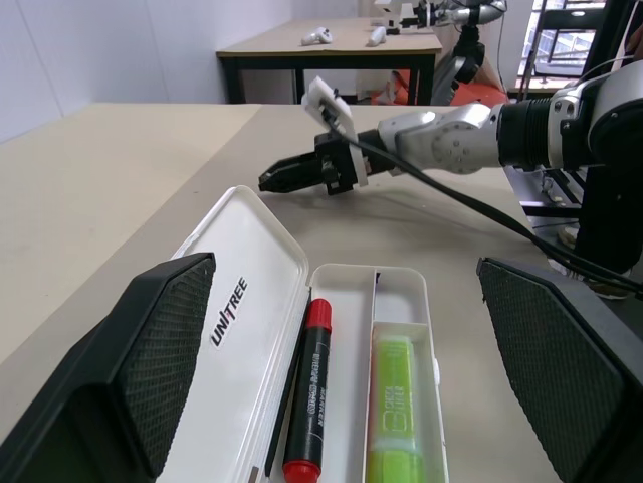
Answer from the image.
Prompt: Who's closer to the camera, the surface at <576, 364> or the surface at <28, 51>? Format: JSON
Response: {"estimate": "surface at <576, 364>"}

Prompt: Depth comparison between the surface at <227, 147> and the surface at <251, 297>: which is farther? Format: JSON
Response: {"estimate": "surface at <227, 147>"}

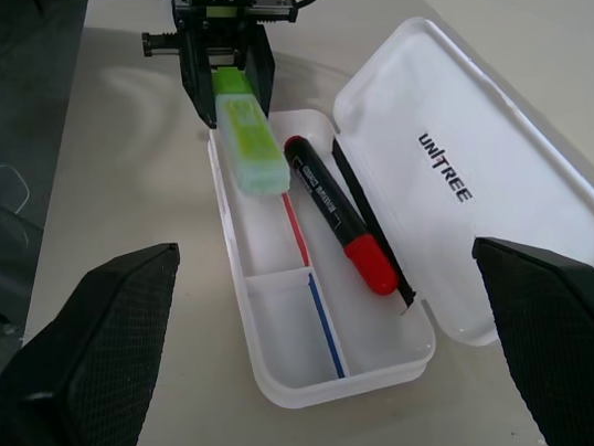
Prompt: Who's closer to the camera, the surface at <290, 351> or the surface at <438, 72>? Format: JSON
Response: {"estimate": "surface at <290, 351>"}

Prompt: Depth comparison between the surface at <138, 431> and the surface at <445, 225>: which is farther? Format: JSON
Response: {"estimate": "surface at <445, 225>"}

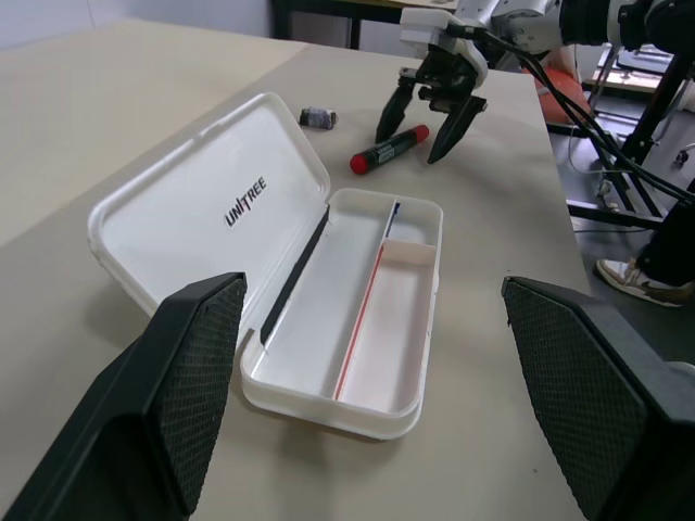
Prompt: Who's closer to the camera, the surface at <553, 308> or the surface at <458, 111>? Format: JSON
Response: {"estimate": "surface at <553, 308>"}

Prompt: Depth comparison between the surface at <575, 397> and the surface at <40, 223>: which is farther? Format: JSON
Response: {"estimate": "surface at <40, 223>"}

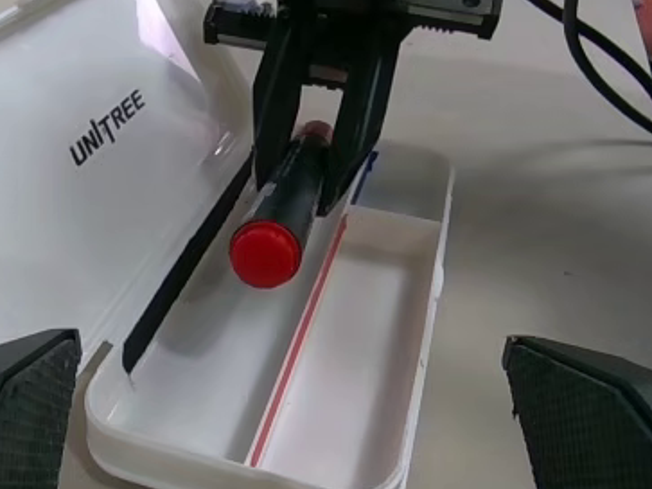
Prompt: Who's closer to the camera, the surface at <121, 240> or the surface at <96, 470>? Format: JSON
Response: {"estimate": "surface at <96, 470>"}

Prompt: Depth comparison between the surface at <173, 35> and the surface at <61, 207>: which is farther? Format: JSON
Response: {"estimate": "surface at <173, 35>"}

